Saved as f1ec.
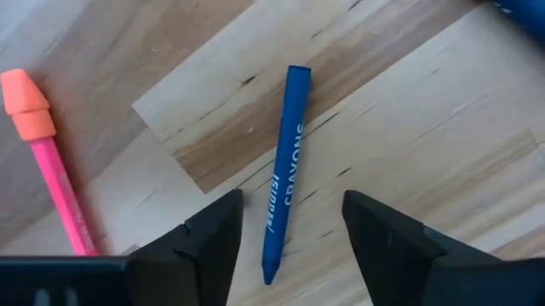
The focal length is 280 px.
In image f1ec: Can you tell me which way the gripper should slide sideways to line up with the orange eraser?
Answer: Left.
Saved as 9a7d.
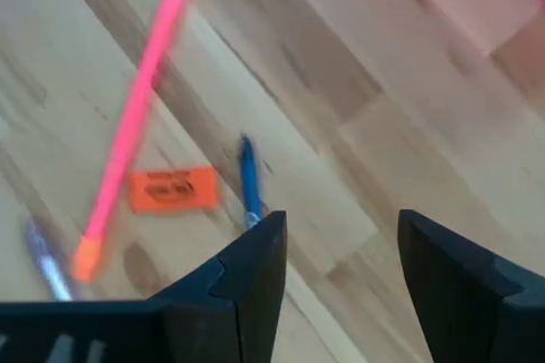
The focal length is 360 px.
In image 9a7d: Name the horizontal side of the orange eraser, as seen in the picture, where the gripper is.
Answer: Right.
